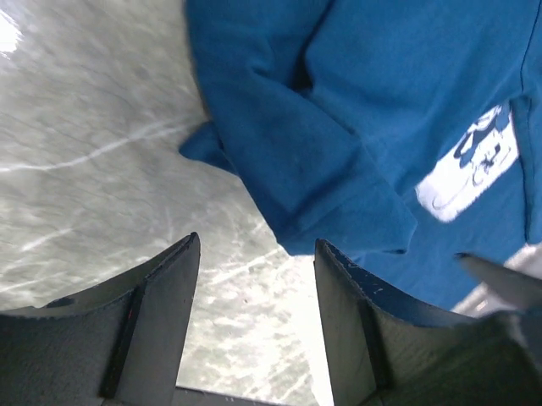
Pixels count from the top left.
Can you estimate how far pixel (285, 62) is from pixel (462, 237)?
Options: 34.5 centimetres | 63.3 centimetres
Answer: 34.5 centimetres
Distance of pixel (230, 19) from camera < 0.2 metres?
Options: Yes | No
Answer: Yes
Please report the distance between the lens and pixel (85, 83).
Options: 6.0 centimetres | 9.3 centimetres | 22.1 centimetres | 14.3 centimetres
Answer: 14.3 centimetres
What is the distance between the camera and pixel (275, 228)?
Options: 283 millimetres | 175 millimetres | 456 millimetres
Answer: 175 millimetres
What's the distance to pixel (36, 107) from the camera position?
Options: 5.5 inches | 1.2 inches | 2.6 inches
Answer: 5.5 inches
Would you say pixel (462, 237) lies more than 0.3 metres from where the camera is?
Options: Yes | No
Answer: Yes
